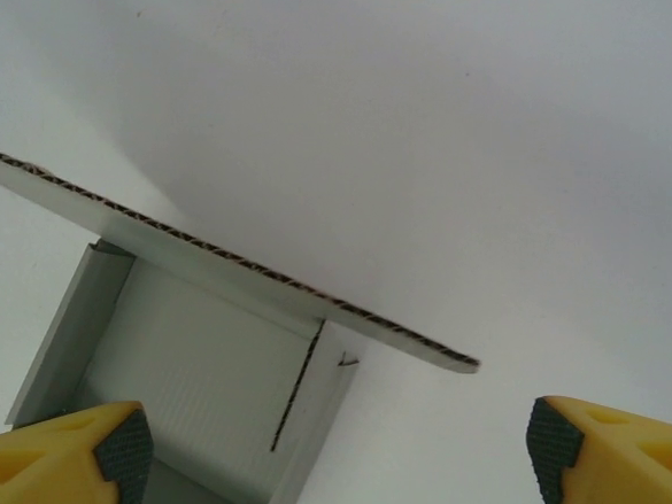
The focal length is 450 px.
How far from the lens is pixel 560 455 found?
0.082 metres

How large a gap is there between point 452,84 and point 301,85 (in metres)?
0.087

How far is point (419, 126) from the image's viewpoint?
251 mm

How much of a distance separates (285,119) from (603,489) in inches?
9.30

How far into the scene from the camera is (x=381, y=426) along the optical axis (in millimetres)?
235

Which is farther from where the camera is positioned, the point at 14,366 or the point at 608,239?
the point at 14,366

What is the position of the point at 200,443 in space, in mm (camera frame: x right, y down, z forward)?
(-75, 106, 248)

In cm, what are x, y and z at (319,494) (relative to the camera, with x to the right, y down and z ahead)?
(-0.8, 12.8, 23.6)

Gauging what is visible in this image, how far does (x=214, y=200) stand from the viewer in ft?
0.866

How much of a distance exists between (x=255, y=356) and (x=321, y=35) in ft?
0.629

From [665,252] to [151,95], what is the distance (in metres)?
0.304

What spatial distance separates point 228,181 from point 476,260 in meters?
0.148

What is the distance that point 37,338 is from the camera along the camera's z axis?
0.270m

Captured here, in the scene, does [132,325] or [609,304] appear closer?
[609,304]

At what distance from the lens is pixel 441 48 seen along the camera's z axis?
0.833 ft

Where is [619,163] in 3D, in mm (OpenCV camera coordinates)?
(149, -46, 232)

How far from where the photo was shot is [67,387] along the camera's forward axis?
9.98 inches

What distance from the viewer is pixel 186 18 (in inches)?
11.07

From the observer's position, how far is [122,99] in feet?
0.923
